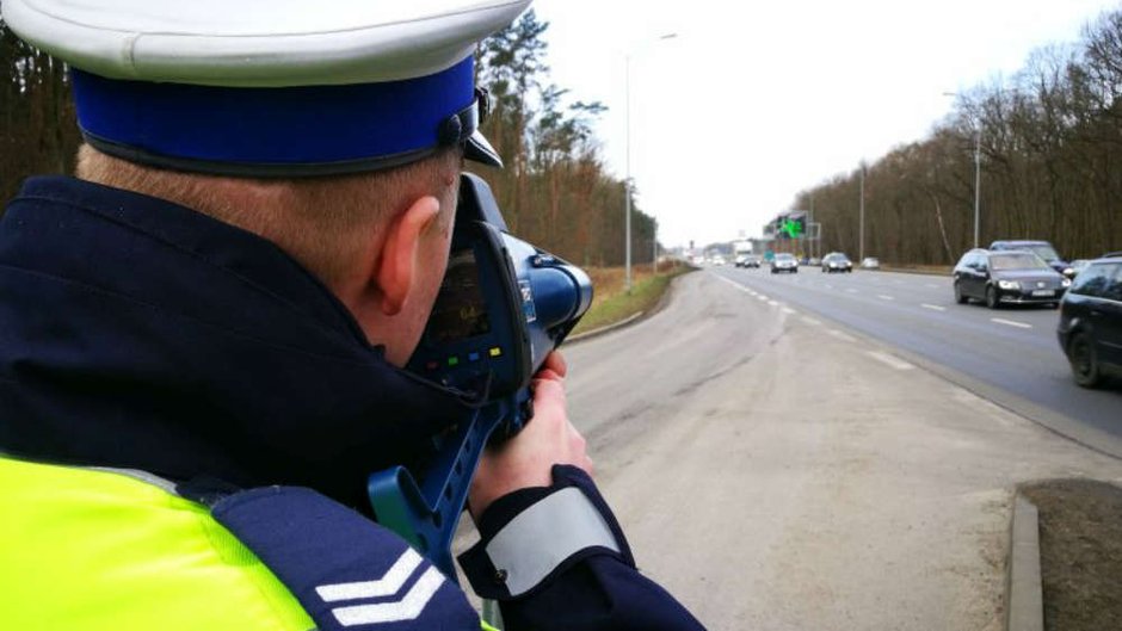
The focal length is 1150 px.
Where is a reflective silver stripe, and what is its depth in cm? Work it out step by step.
Location: (547, 538)
Opposite edges: (495, 568), (598, 511)
Size in the image = √((598 − 495)² + (568 − 511)²) = 118 px
True size ≈ 7.1 cm
Depth = focal length × true size / size in the image = 1150 × 7.1 / 118 = 69.2 cm
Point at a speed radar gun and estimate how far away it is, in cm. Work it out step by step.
Location: (479, 359)
Opposite edges: (418, 549), (518, 241)
Size in the image = √((518 − 418)² + (549 − 241)²) = 324 px
True size ≈ 21.0 cm
Depth = focal length × true size / size in the image = 1150 × 21.0 / 324 = 74.5 cm
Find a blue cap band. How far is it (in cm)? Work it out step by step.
Location: (276, 124)
Opposite edges: (79, 124), (473, 121)
Size in the image = √((473 − 79)² + (124 − 121)²) = 394 px
True size ≈ 19.5 cm
Depth = focal length × true size / size in the image = 1150 × 19.5 / 394 = 56.9 cm
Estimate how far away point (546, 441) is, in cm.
75.8
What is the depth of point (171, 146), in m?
0.56
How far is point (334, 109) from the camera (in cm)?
57.6
